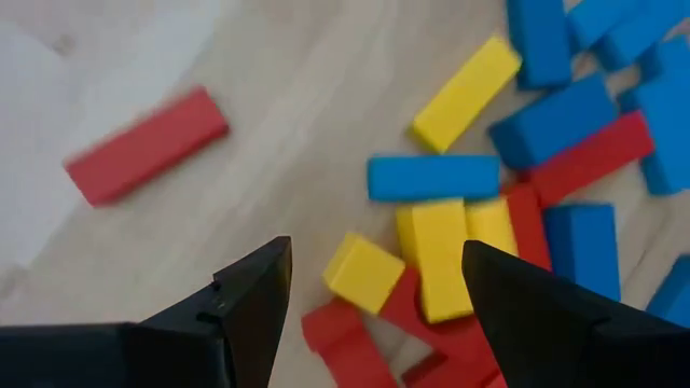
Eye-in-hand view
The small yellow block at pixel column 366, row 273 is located 6.8 centimeters from the end effector's fingertips.
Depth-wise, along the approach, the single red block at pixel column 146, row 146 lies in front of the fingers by 7.0 centimeters.
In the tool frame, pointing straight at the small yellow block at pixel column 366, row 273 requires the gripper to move down.
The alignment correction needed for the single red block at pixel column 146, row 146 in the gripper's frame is 10.8 centimeters to the left and 2.2 centimeters up.
